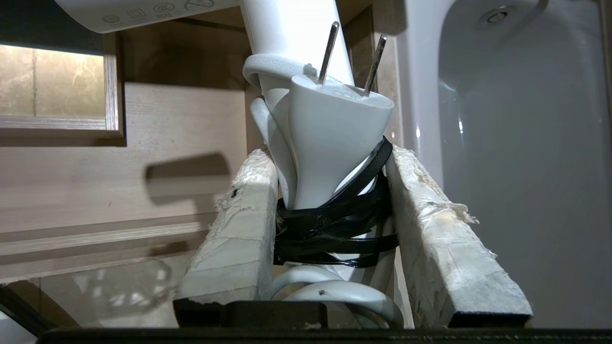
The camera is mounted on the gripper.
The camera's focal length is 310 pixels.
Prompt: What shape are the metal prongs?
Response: Thin, straight rods

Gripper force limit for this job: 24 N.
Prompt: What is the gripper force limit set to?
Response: The gripper force limit is 24 N.

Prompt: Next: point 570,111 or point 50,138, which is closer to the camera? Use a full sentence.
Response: Looking at point 570,111 and point 50,138, what sits nearer the lens is point 50,138.

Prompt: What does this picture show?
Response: A gripper with two worn, pale fingers is around a white two-pin plug and its cable bundled with black tape or ties, with wooden surfaces on the left and a white tub on the right.

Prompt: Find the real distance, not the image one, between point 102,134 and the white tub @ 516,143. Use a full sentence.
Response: In the real scene, point 102,134 and the white tub @ 516,143 are separated by 42.3 inches, point to point.

